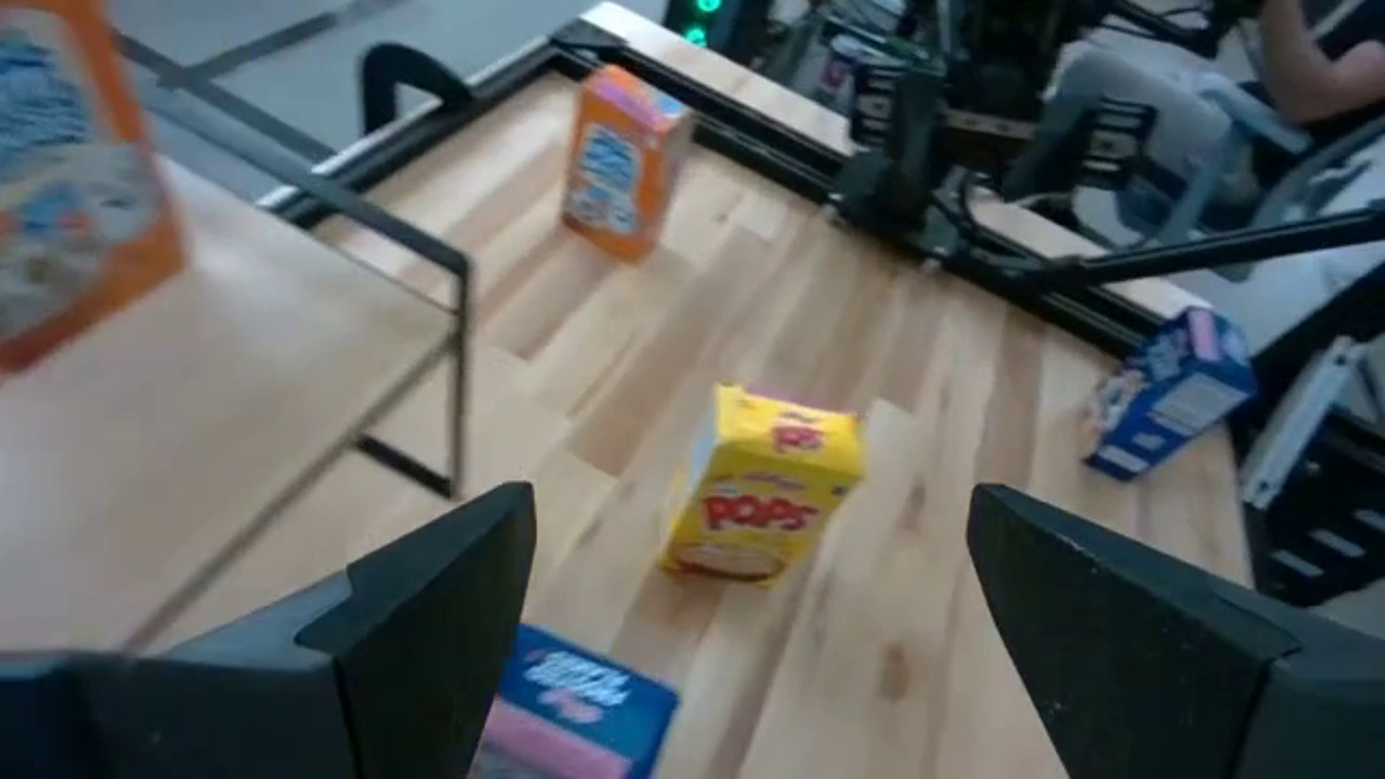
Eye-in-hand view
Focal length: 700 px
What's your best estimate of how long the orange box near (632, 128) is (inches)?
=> 4.9 in or so.
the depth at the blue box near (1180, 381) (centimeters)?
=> Somewhere near 48.0 cm.
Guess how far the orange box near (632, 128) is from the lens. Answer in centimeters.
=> It's about 47.2 cm away.
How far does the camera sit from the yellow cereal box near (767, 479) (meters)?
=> Depth: 0.334 m.
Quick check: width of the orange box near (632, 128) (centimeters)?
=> About 7.8 cm, judging by the image.
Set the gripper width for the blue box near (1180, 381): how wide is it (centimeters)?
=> That'd be about 7.3 cm.
